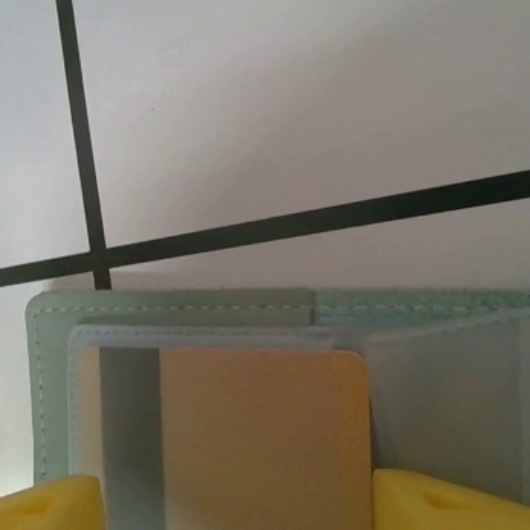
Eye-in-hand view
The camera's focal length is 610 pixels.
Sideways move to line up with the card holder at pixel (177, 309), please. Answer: left by 10 millimetres
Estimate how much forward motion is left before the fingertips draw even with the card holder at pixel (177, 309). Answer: about 30 millimetres
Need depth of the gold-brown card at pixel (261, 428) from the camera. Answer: about 99 millimetres
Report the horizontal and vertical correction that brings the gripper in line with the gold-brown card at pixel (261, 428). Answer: right by 4 millimetres and up by 7 millimetres
